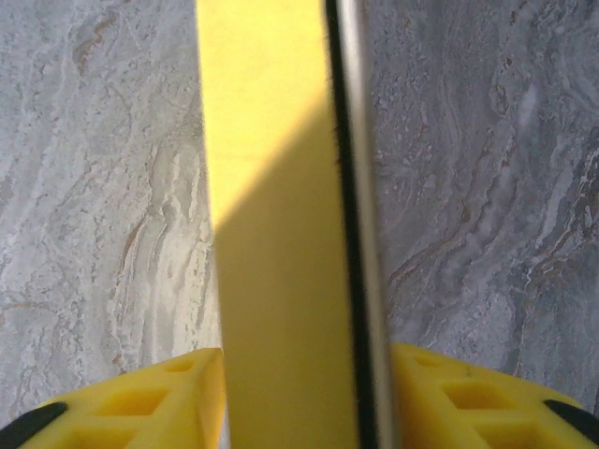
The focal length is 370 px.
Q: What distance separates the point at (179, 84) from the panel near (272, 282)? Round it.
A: Going straight from the point at (179, 84) to the panel near (272, 282) covers 16 cm.
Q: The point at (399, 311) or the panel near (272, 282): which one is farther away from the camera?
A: From the camera's viewpoint, the farther of the point at (399, 311) and the panel near (272, 282) is the point at (399, 311).
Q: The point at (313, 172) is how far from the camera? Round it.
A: From the lens, the point at (313, 172) is about 7 cm away.
